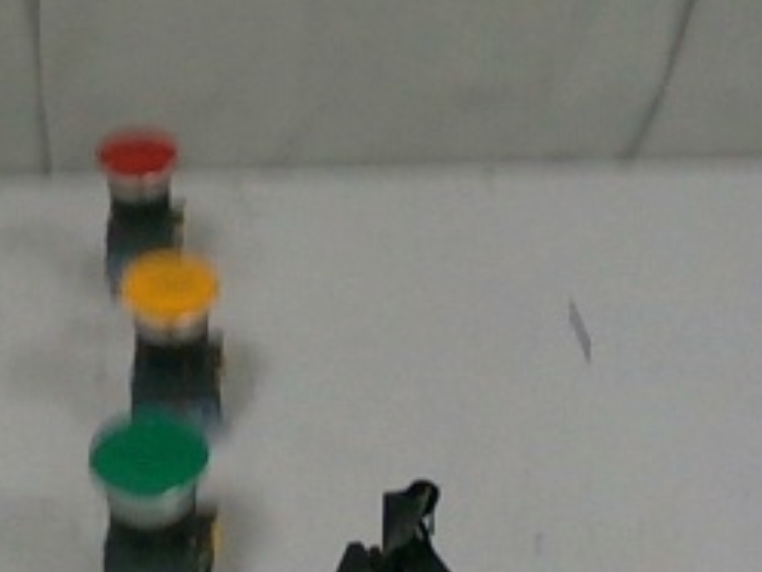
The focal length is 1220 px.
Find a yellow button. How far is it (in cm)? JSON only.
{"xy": [169, 286], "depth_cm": 47.6}
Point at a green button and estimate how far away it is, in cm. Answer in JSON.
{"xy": [145, 454], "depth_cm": 39.1}
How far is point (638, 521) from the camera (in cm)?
46.8
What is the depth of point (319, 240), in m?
0.65
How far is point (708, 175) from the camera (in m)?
0.70
